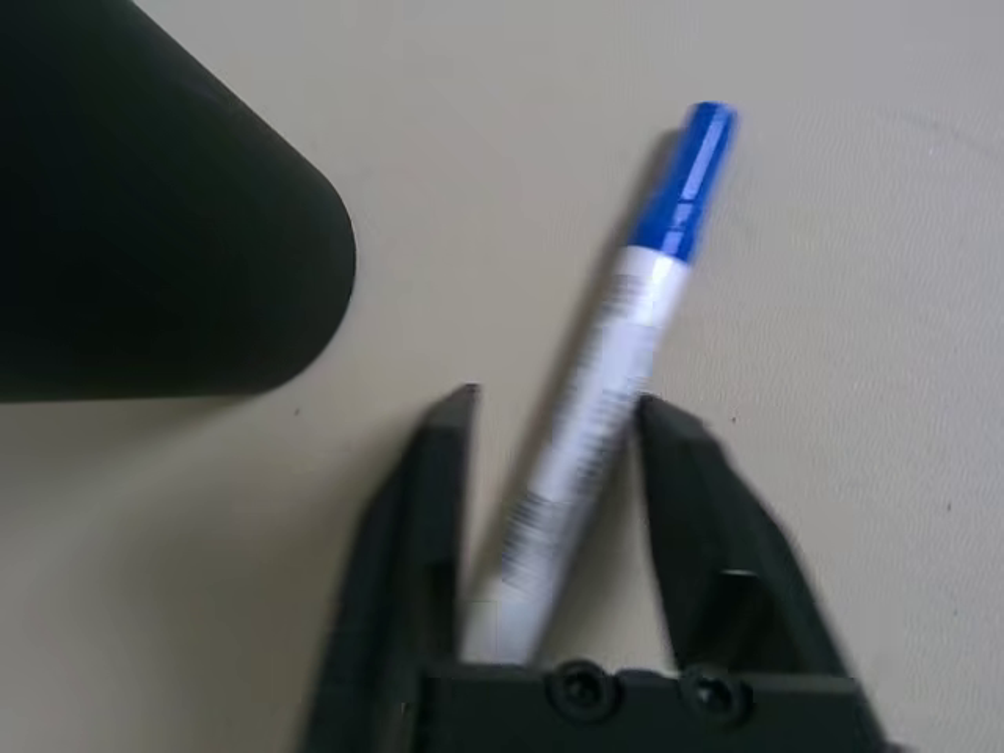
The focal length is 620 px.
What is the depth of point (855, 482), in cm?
12.3
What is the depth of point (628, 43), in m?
0.137
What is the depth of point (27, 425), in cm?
17.2
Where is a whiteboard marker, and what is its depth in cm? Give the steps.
Position in the image: (510, 612)
Edges: (572, 373), (636, 399)
Apparent size = sqrt((636 - 572)^2 + (399 - 373)^2) = 69 px
Physical size: about 1.4 cm
Depth = focal length * physical size / apparent size = 620 * 1.4 / 69 = 12.6 cm
